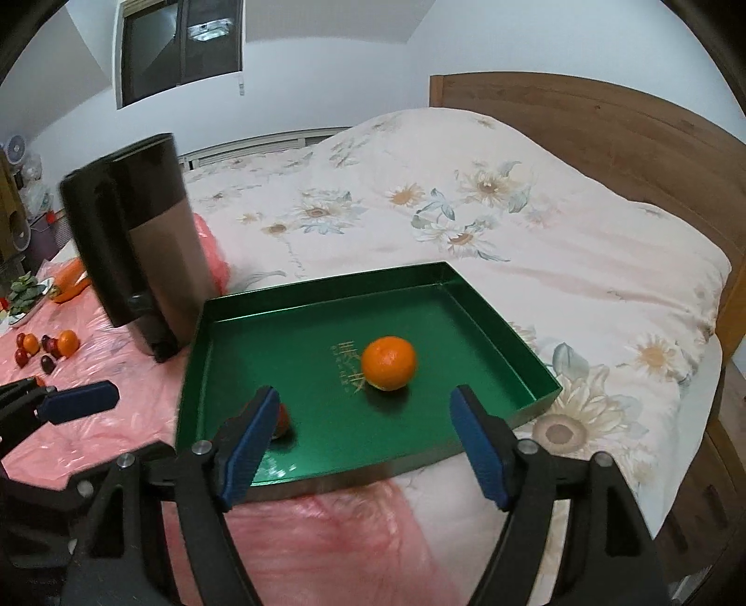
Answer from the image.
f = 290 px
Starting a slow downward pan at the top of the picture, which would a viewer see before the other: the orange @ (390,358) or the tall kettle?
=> the tall kettle
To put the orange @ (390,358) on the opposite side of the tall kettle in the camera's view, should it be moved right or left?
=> left
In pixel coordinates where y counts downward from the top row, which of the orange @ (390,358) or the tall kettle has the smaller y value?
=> the tall kettle
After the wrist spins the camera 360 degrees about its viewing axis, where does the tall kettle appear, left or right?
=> left
